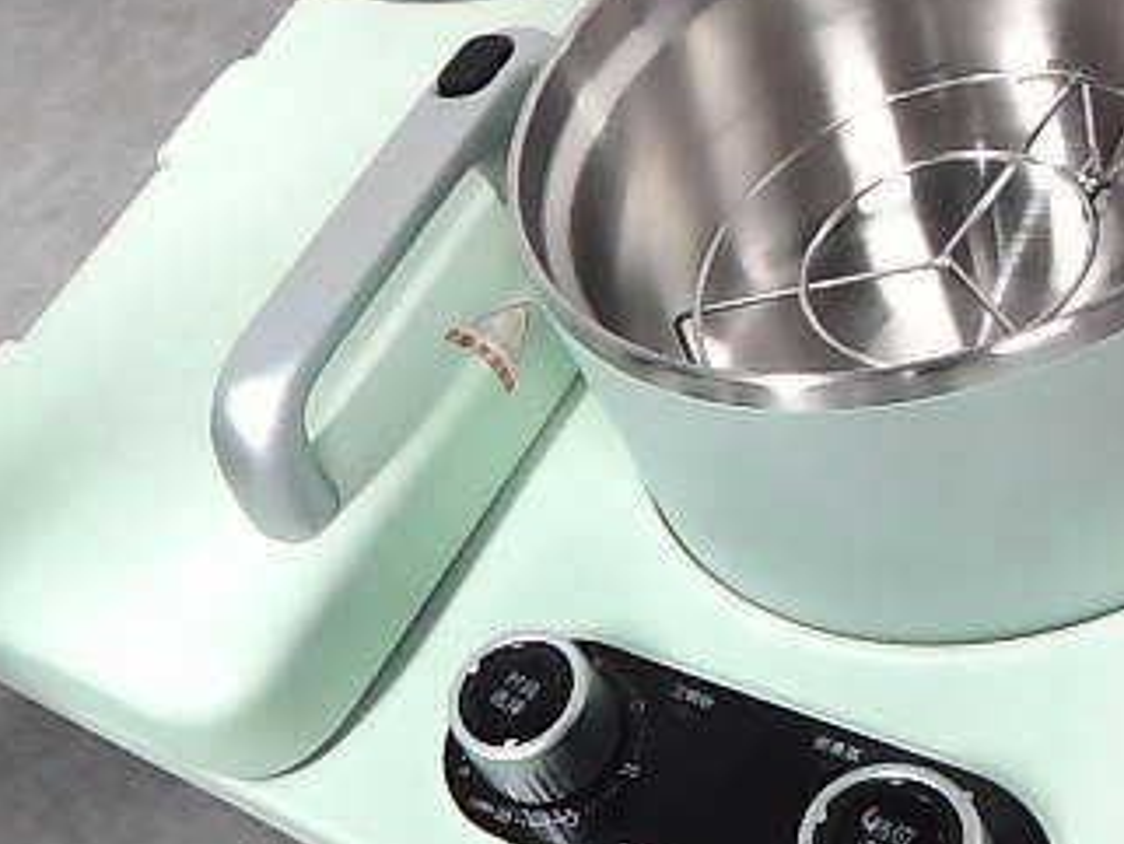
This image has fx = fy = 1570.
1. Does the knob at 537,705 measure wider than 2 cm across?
Yes.
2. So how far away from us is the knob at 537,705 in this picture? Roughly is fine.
Close to 33 cm.
